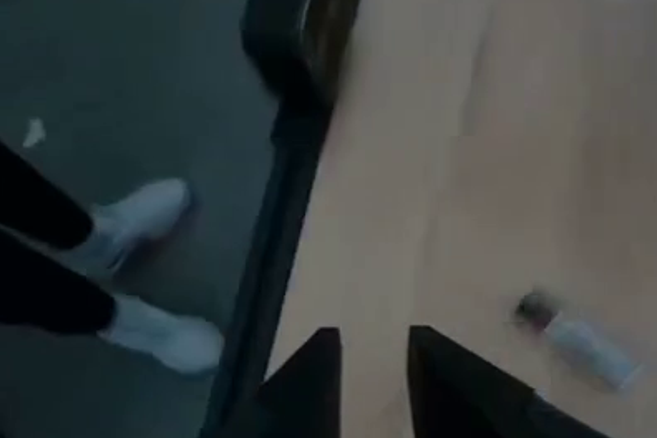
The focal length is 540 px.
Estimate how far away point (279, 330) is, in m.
0.218
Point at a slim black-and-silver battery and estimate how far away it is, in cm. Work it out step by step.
Pixel: (589, 350)
Edge pixels: (564, 357), (588, 324)
Span in pixels = sqrt((588 - 564)^2 + (357 - 324)^2) = 41 px
Real span: about 1.5 cm
Depth = focal length * real span / span in pixels = 540 * 1.5 / 41 = 19.8 cm
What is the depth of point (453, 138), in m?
0.222
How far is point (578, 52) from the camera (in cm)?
21.9
